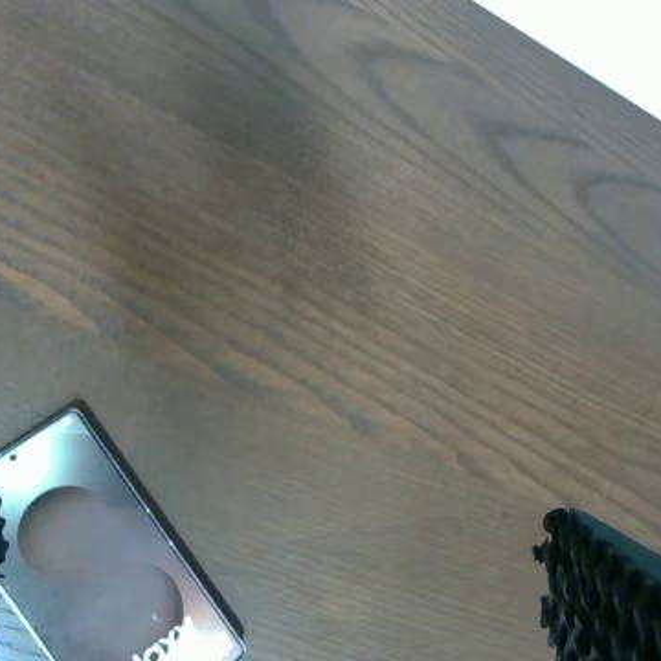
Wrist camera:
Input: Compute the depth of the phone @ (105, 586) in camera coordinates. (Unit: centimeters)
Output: 30.5 cm from the camera.
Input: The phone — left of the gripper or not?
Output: Yes
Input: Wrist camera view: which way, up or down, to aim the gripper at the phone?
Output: Should be down.
